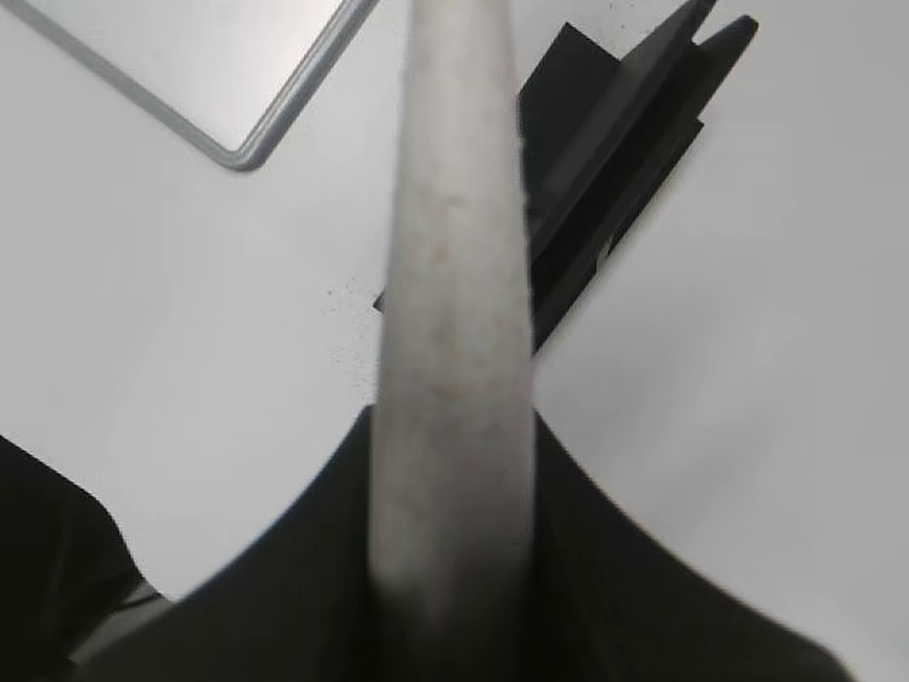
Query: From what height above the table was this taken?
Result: Approx. 335 millimetres.
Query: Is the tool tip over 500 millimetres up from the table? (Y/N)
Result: N.
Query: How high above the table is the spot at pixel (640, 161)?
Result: Approx. 124 millimetres.
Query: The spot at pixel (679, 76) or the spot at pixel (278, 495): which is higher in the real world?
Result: The spot at pixel (679, 76).
